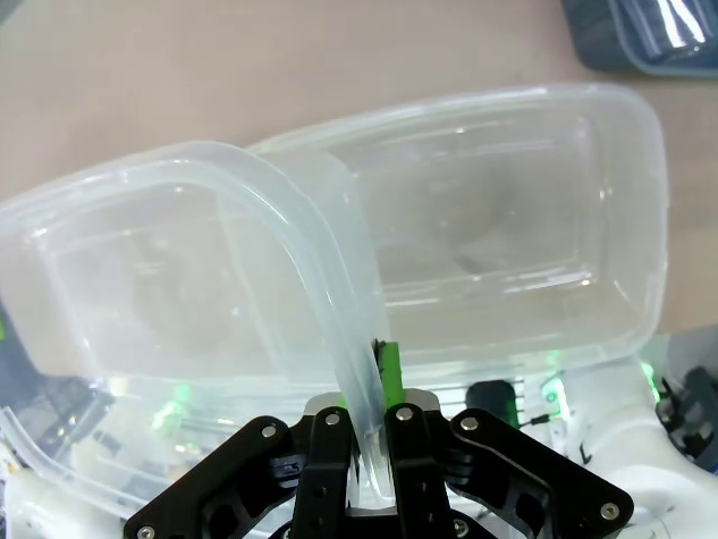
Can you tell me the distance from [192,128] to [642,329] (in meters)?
0.51

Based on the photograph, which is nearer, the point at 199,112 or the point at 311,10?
the point at 311,10

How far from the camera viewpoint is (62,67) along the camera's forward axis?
37.7 cm

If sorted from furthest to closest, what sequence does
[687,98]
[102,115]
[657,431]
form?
[102,115]
[657,431]
[687,98]

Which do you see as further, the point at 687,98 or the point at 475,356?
the point at 475,356

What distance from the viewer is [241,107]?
0.36m

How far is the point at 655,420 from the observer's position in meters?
0.36

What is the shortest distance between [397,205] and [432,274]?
0.240 feet

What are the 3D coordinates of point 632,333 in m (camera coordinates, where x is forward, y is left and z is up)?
(0.365, -0.289, -0.066)

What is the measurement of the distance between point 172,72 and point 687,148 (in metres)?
0.51

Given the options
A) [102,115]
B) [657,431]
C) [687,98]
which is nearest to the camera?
[687,98]

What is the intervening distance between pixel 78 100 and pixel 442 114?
42.4 cm

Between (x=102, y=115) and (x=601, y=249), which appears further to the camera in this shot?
(x=102, y=115)

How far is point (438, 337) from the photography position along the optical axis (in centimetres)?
41.1

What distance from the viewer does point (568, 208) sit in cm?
33.6

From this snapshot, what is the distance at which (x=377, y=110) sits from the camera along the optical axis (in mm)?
340

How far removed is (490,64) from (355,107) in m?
0.12

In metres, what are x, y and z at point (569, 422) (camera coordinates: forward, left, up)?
(0.465, -0.277, -0.200)

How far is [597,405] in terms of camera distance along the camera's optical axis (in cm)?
43.1

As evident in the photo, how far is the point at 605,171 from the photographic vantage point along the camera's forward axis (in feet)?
1.04

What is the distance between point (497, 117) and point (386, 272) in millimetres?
177

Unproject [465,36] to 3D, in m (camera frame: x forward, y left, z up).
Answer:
(0.300, -0.089, 0.196)

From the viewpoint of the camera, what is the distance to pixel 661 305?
1.137 feet
